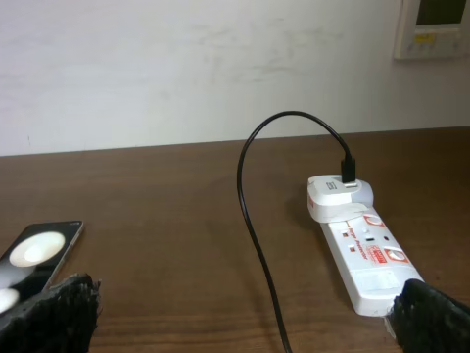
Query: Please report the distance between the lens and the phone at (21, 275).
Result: About 327 millimetres from the camera.
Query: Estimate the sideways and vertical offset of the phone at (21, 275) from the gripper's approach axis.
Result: Move 239 millimetres left and 158 millimetres down.
